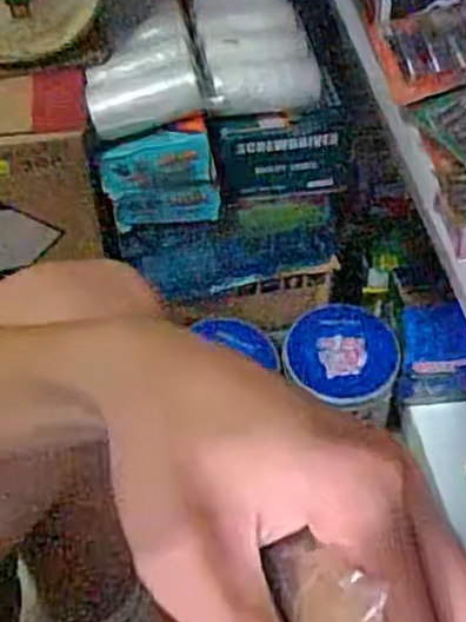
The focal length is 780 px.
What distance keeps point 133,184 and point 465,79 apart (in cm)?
29.6

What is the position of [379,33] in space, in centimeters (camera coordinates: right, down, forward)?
(13.0, -24.7, 66.8)

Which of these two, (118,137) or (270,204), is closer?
(118,137)

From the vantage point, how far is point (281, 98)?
2.093 ft

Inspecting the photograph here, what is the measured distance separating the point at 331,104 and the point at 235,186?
0.111 m

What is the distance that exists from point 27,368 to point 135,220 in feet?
1.373

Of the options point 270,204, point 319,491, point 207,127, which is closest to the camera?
point 319,491

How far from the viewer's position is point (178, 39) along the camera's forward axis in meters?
0.670

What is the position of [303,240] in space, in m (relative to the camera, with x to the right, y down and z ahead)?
(0.068, -0.068, 0.750)

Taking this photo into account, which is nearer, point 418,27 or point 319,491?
point 319,491

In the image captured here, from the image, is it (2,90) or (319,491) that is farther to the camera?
(2,90)

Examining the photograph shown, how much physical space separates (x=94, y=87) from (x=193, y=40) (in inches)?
4.00

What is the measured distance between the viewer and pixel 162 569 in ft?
0.697

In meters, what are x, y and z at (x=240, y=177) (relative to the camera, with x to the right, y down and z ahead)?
(0.007, -0.118, 0.680)

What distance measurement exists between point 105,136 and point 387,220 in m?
0.280

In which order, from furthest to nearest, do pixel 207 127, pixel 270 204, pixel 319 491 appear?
pixel 270 204
pixel 207 127
pixel 319 491

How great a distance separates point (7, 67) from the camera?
633 millimetres

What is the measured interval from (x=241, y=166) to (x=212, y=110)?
0.063 m

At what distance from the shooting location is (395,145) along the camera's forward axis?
0.663 m

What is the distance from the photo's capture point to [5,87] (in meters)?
0.644

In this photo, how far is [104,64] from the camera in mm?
640

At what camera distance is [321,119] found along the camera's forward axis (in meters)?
0.646

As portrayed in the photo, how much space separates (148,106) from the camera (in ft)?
2.054
